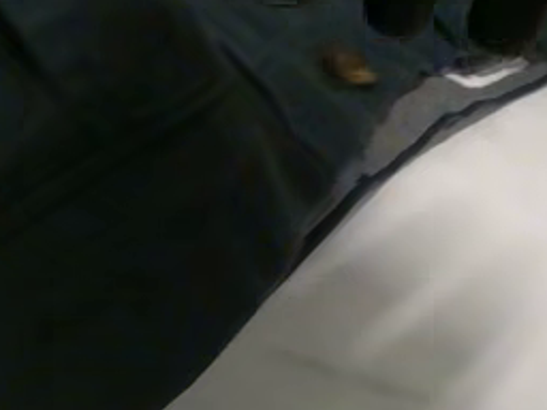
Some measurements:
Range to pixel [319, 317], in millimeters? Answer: 210 mm.
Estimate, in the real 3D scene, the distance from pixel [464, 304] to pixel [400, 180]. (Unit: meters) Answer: 0.05 m.
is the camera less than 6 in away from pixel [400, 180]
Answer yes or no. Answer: No.
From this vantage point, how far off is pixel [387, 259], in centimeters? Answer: 24 cm.
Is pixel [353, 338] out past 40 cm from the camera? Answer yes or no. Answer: No.
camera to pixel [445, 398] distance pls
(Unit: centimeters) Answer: 20 cm.
